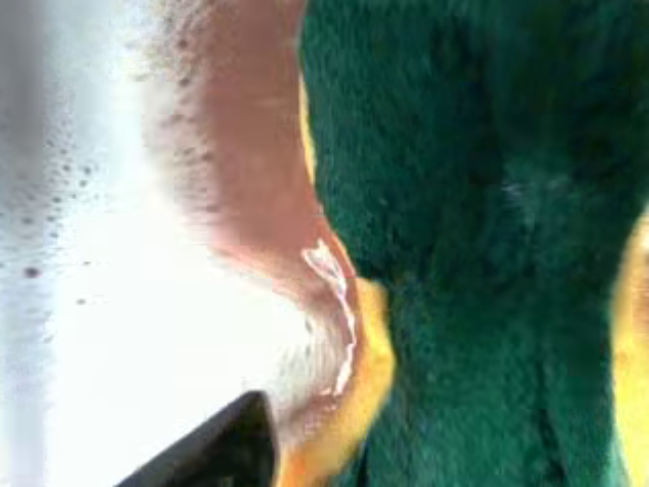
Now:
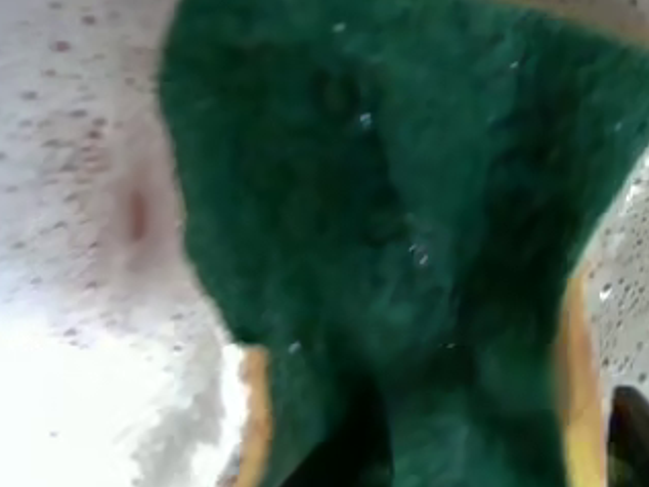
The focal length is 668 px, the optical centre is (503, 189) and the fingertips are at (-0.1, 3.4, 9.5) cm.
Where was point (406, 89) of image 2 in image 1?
[510, 47]
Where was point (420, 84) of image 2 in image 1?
[523, 44]
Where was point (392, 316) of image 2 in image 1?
[490, 249]
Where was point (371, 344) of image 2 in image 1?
[473, 275]
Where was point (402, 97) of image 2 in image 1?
[506, 54]
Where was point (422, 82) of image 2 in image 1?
[525, 42]
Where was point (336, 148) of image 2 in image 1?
[450, 97]
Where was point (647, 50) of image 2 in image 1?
out of view
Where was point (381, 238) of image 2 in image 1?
[485, 179]
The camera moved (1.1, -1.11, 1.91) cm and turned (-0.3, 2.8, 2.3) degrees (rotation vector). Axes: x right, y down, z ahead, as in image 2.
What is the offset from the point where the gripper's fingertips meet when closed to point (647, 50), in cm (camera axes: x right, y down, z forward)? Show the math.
Same point in image 1: out of view, so can't triangulate
Estimated depth: about 10.1 cm
Right of the camera = (x - centre x) * depth / focal length = (647 - 503) * 10.1 / 668 = 2.2 cm
Down from the camera = (y - centre y) * depth / focal length = (50 - 189) * 10.1 / 668 = -2.1 cm
From the fingertips = (right, down, depth) - fingertips = (2.2, -2.1, 10.1) - (-0.1, 3.4, 9.5) = (2.3, -5.5, 0.6) cm
If I closed now, would that point be between the fingertips? no
